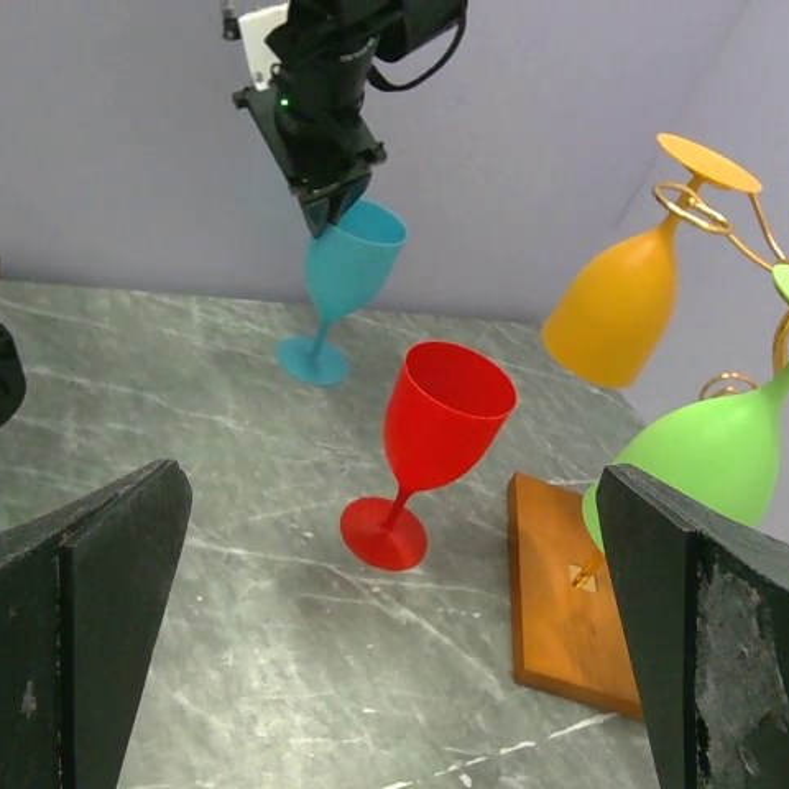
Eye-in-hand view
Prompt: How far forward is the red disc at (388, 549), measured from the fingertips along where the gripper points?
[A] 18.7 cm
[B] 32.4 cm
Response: [A]

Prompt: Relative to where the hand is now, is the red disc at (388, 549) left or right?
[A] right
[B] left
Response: [B]

